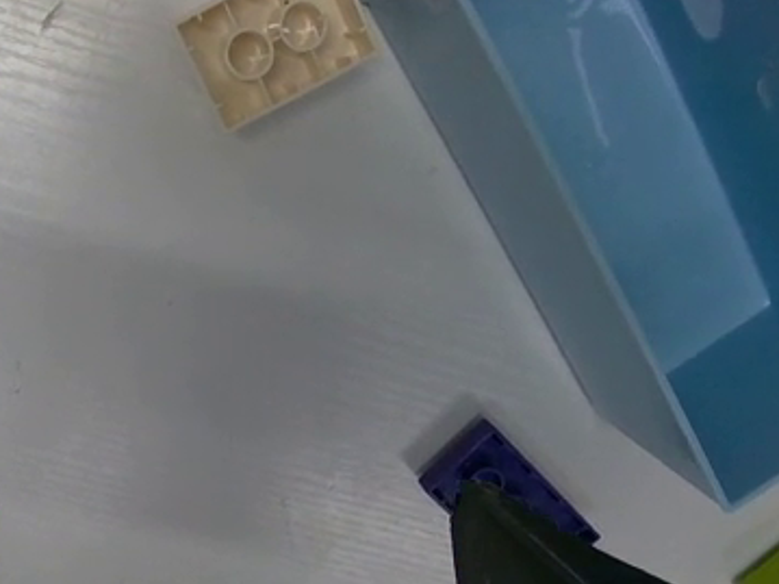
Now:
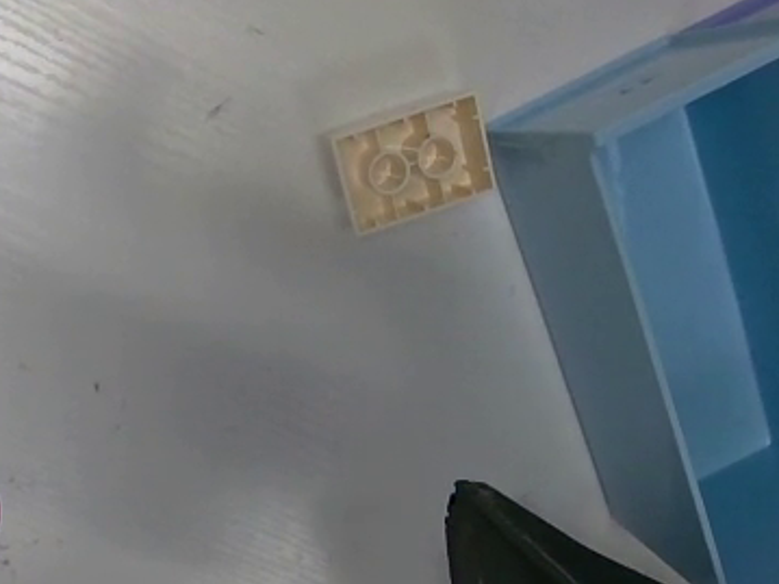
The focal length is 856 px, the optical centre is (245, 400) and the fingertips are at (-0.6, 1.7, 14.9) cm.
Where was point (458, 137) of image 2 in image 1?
[332, 1]
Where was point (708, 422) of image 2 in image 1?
[681, 296]
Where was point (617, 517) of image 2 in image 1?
[602, 413]
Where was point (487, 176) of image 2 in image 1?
[367, 39]
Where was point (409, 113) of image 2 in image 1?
out of view
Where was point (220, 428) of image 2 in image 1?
[130, 373]
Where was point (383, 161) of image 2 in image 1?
[242, 41]
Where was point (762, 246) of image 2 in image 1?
[713, 67]
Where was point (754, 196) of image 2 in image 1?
[691, 5]
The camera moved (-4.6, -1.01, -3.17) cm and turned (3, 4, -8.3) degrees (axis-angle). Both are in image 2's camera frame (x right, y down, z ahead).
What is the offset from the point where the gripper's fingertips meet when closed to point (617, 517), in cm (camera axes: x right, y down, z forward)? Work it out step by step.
In image 1: (602, 413)
Lens distortion: small
Without the rotation = (602, 413) rotated by (-3, -4, 8.3) degrees = (526, 503)
Shift in x = 526 - 617 = -91 px
Pixels from centre = 526 - 245 = 281 px
Depth = (focal length * move right - pixels from centre * move ahead) / shift = (856 * (-4.6) - 281 * (-3.17)) / (-91) = (-3937.6 - (-890.77)) / (-91) = -3046.83 / (-91) = 33.5 cm
Right of the camera = (x - centre x) * depth / focal length = (617 - 245) * 33.5 / 856 = 14.6 cm
Down from the camera = (y - centre y) * depth / focal length = (517 - 400) * 33.5 / 856 = 4.6 cm
Offset = (right, down, depth) - fingertips = (14.6, 4.6, 33.5) - (-0.6, 1.7, 14.9) = (15.2, 2.9, 18.6) cm
Between the fingers? no
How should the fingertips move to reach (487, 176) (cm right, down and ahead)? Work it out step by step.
In image 1: (367, 39)
Lens distortion: small
Without the rotation = (367, 39) rotated by (-3, -4, 8.3) degrees = (351, 110)
Shift in x = 351 - 487 = -136 px
Pixels from centre = 351 - 245 = 106 px
Depth = (focal length * move right - pixels from centre * move ahead) / shift = (856 * (-4.6) - 106 * (-3.17)) / (-136) = (-3937.6 - (-336.02)) / (-136) = -3601.58 / (-136) = 26.5 cm
Right of the camera = (x - centre x) * depth / focal length = (487 - 245) * 26.5 / 856 = 7.5 cm
Down from the camera = (y - centre y) * depth / focal length = (176 - 400) * 26.5 / 856 = -6.9 cm
Offset = (right, down, depth) - fingertips = (7.5, -6.9, 26.5) - (-0.6, 1.7, 14.9) = (8.1, -8.6, 11.6) cm
Between the fingers? no
